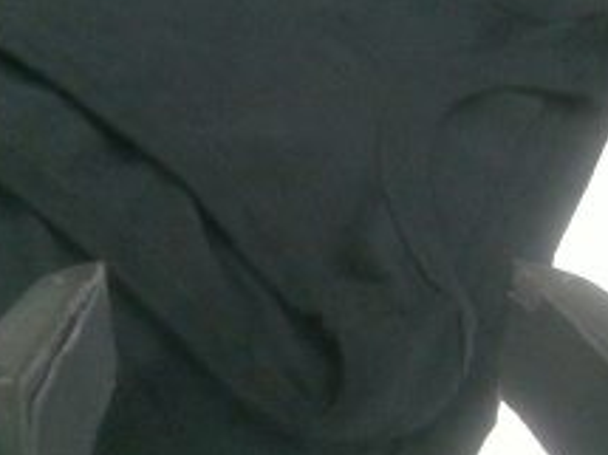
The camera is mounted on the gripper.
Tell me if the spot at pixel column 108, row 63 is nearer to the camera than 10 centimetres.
No

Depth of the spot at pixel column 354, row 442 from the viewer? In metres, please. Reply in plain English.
Relative to the camera, the spot at pixel column 354, row 442 sits at a depth of 0.153 metres.

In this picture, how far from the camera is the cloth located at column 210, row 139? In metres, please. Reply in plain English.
The camera is separated from the cloth located at column 210, row 139 by 0.186 metres.

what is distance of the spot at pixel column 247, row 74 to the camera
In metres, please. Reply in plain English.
Measured from the camera, the spot at pixel column 247, row 74 is 0.206 metres away.

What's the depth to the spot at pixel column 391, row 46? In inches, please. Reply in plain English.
Relative to the camera, the spot at pixel column 391, row 46 sits at a depth of 9.4 inches.

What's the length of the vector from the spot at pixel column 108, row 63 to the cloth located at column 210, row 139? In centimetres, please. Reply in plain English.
Going straight from the spot at pixel column 108, row 63 to the cloth located at column 210, row 139 covers 4.1 centimetres.

